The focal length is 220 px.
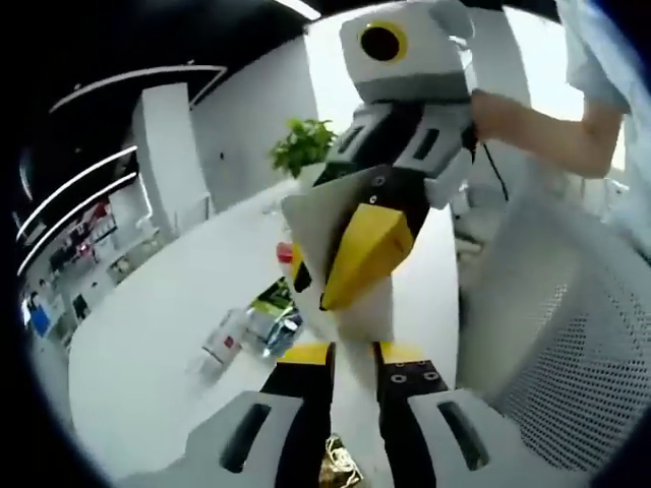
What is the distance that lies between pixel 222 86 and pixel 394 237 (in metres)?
3.384

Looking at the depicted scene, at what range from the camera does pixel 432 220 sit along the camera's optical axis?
47.5cm

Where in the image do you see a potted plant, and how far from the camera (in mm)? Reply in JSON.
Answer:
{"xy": [303, 145], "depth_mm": 868}

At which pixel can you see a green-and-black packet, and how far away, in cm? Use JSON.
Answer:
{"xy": [271, 298], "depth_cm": 31.9}

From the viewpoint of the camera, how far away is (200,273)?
1.469ft

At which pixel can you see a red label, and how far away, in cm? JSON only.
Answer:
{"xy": [226, 341], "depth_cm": 22.8}

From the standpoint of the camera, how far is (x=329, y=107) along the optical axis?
1.925 m

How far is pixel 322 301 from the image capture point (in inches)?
3.44

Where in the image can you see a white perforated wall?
(570,336)

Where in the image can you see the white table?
[153,356]

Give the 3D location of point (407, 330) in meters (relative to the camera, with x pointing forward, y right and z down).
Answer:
(0.230, 0.069, 0.093)

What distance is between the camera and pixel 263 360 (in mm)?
221

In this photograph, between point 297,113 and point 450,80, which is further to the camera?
point 297,113

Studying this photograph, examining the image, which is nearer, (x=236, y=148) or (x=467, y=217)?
(x=467, y=217)

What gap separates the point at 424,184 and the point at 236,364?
0.902 ft

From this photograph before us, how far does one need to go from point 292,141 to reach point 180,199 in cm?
204.1

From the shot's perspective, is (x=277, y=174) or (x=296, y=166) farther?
(x=277, y=174)

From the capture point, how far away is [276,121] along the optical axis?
83.42 inches

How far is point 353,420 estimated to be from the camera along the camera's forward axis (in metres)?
0.149

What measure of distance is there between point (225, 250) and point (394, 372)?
595 millimetres

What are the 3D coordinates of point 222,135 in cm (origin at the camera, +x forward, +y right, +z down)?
(230.4, -173.1, -158.7)

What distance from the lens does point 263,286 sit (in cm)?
36.0
